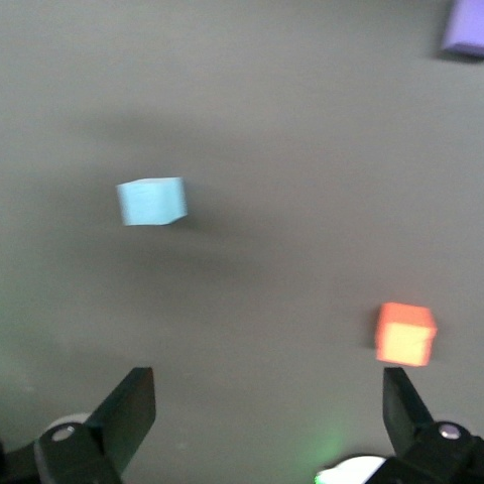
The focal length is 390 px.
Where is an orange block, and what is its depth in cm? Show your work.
Pixel: (406, 330)
Opposite edges: (377, 330), (432, 339)
Size in pixels = sqrt((432 - 377)^2 + (339 - 330)^2) = 56 px
Actual size ≈ 7.6 cm
Distance from the camera = focal length * actual size / size in pixels = 390 * 7.6 / 56 = 52.9 cm
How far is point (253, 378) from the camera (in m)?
0.680
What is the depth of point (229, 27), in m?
0.512
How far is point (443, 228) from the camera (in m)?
0.550
